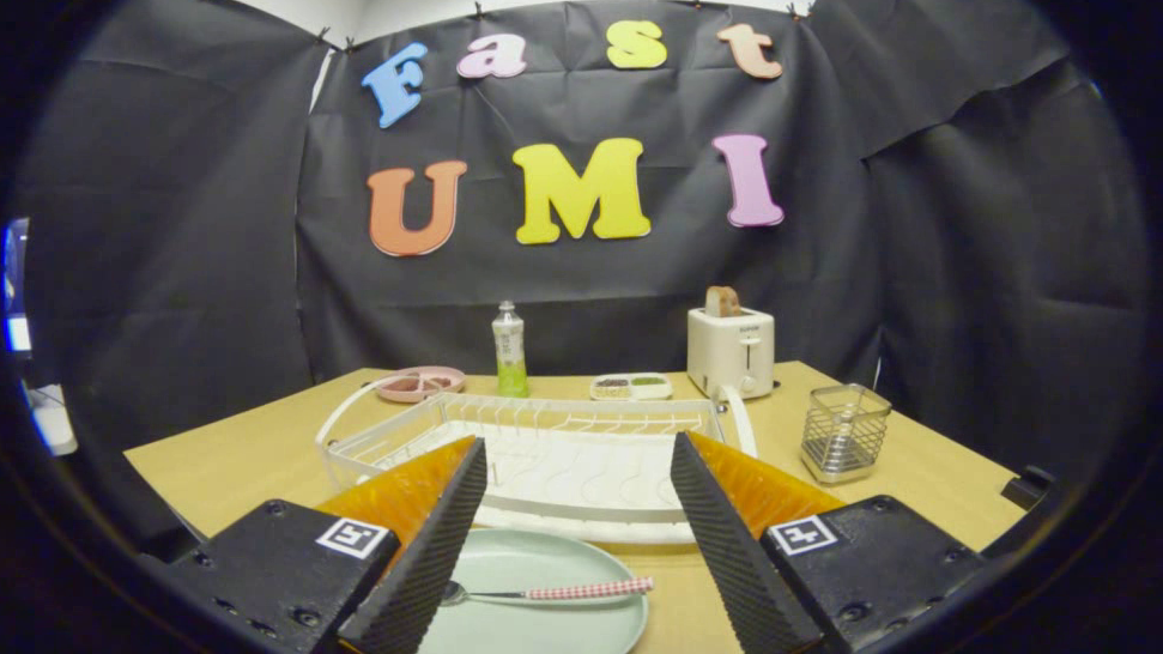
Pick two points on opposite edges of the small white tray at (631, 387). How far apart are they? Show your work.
Real size ≈ 16.0 cm
Opposite edges: (591, 386), (671, 386)
Size in pixels = 671 − 591 = 80 px
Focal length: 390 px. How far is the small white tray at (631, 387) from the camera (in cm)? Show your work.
Distance from the camera = focal length × real size ÷ size in pixels = 390 × 16.0 ÷ 80 = 78.0 cm
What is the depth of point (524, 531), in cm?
25.9
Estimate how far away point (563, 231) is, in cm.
101.9
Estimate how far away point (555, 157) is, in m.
1.010
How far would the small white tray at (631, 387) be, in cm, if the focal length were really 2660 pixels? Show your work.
Distance from the camera = focal length × real size ÷ size in pixels = 2660 × 16.0 ÷ 80 = 532.0 cm
